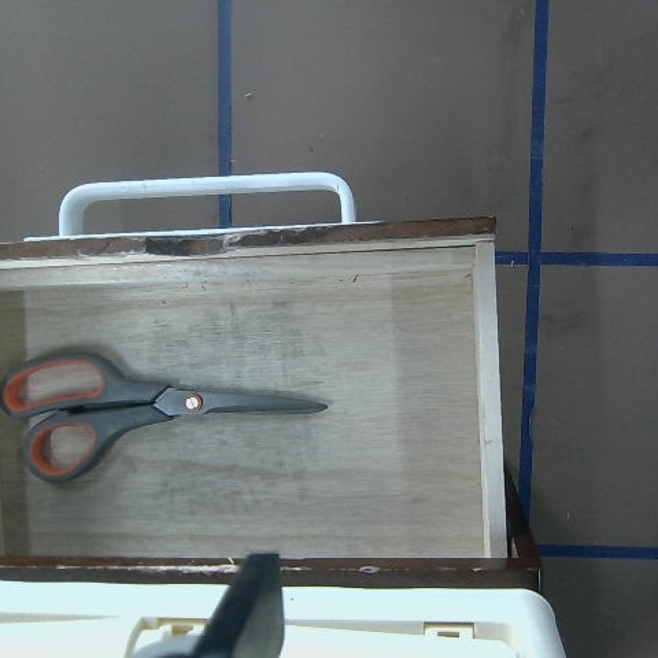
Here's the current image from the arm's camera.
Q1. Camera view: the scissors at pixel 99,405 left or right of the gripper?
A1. left

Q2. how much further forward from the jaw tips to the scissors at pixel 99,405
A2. 22.1 cm

